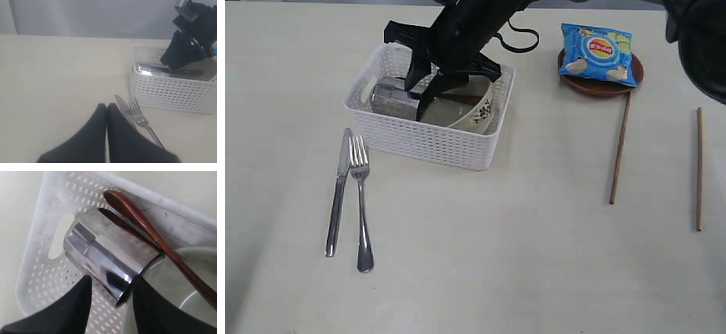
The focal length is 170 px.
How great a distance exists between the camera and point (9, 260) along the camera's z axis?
0.347 metres

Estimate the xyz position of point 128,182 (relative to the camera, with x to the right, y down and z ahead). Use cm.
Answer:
(2.2, -7.0, 18.5)

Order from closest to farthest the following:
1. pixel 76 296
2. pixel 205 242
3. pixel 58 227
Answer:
1. pixel 76 296
2. pixel 205 242
3. pixel 58 227

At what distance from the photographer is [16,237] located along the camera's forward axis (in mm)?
324

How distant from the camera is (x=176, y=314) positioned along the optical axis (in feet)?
0.233

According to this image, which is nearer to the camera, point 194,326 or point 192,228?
point 194,326

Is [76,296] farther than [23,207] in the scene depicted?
No

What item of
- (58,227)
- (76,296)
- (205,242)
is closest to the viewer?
(76,296)

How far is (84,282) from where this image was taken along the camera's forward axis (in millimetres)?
101

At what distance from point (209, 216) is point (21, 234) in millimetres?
299

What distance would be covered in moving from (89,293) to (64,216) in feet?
0.547

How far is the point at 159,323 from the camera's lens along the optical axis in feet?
0.209

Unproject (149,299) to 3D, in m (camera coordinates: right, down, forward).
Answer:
(0.021, 0.027, 0.085)

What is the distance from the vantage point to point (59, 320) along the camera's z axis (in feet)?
0.203

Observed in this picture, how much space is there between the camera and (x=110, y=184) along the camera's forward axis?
0.197 metres

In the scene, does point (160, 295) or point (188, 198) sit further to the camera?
point (188, 198)

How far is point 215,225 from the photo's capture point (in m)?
0.146

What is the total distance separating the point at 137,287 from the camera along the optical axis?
4.09 inches

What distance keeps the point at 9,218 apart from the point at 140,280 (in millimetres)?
318

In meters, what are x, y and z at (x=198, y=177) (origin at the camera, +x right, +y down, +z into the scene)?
(0.080, -0.060, 0.149)

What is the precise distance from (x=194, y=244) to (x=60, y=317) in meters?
0.138
